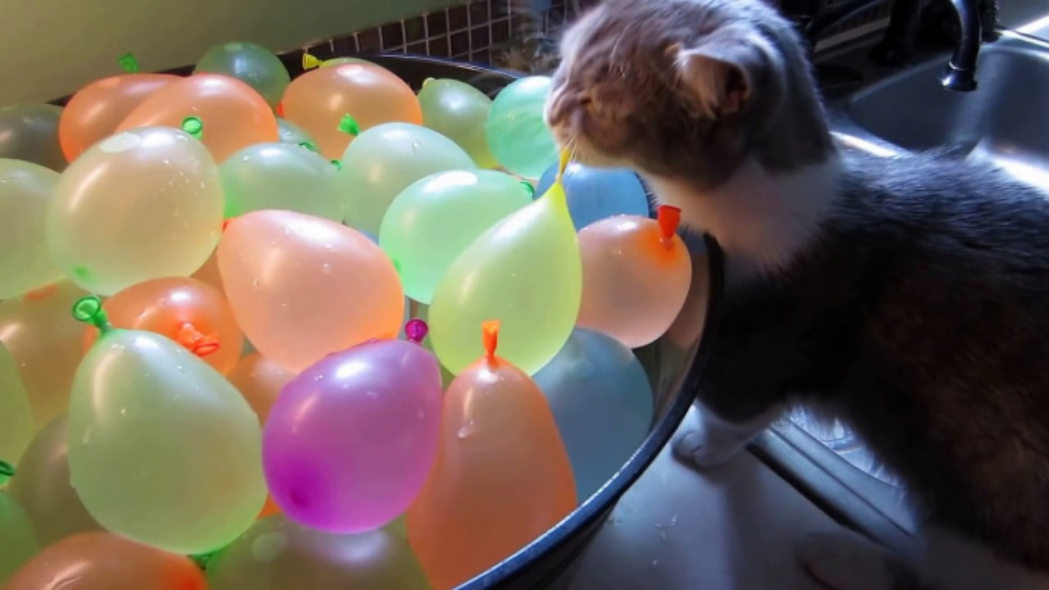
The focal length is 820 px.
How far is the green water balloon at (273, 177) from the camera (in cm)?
62.6
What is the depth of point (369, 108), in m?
0.76
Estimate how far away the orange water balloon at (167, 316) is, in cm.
53.9
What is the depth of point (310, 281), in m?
0.52
